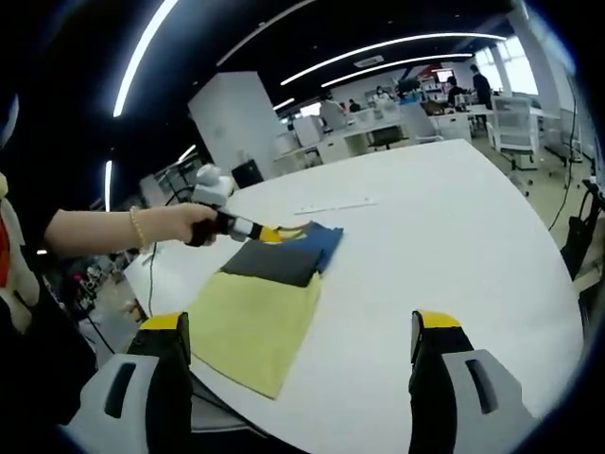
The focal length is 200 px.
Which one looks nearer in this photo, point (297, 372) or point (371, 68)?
point (297, 372)

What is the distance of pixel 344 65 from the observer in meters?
4.300

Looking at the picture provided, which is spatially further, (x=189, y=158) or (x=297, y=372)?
(x=189, y=158)

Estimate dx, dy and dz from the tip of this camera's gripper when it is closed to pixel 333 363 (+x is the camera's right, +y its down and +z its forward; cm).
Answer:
(3.4, 12.6, 9.1)

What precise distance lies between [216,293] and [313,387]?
362 mm

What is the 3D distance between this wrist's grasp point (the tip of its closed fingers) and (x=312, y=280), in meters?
0.253

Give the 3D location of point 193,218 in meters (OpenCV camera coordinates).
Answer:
(-0.178, -0.015, 0.304)

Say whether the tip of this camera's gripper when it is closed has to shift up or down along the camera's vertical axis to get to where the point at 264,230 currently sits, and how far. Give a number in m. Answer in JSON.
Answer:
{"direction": "up", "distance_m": 0.049}

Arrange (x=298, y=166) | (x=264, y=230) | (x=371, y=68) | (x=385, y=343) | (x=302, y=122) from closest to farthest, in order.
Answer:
(x=385, y=343)
(x=264, y=230)
(x=302, y=122)
(x=298, y=166)
(x=371, y=68)

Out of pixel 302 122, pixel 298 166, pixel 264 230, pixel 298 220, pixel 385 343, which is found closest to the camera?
pixel 385 343

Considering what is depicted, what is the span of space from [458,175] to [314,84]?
241.11 inches

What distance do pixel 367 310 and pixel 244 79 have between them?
12.820ft

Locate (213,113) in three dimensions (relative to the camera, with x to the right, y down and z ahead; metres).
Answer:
(-1.478, -1.956, 2.810)

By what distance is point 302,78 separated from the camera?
470.7cm

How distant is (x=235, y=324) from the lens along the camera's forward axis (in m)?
0.350

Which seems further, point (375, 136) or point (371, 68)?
point (371, 68)

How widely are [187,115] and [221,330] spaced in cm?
444.0

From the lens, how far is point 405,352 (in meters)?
0.188

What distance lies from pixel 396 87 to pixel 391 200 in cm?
588.9

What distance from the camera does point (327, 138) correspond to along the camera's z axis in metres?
2.420

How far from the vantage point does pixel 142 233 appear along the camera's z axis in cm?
24.7

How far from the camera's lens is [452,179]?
0.466 m

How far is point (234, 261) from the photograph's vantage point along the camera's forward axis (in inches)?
22.50

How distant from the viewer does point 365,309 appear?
0.906ft

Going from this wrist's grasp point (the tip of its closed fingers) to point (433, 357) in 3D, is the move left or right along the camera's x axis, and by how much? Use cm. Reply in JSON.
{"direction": "right", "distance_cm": 4.4}

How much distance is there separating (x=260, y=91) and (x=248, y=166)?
166.2 cm

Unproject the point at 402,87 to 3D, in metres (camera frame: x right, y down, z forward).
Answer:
(2.860, -3.879, 4.020)
